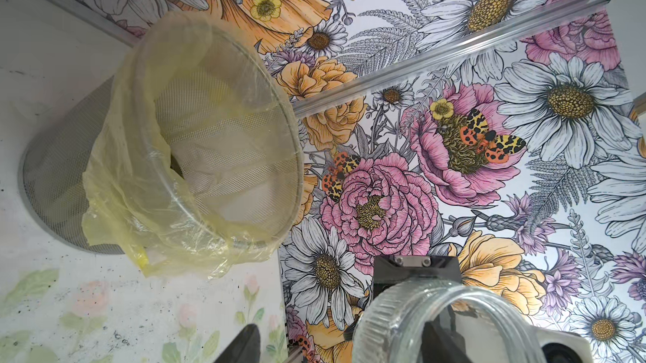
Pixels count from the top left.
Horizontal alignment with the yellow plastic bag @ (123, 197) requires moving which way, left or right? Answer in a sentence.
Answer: To line up with the yellow plastic bag, the gripper must shift left.
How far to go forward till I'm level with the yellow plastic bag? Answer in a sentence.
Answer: Counting only the direction the gripper points, the yellow plastic bag is ahead of the jaw tips by 4.4 in.
